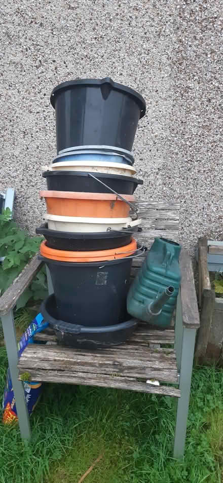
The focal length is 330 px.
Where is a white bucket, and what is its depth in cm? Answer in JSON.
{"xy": [87, 224], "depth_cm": 108.6}
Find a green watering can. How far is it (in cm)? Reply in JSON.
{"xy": [156, 285], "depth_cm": 116.2}
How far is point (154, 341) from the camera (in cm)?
127.7
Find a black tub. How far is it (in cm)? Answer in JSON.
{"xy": [86, 239], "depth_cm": 108.5}
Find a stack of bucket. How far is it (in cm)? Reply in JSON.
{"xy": [91, 211], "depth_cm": 107.4}
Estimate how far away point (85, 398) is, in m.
1.481
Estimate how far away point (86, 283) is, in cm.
113.0
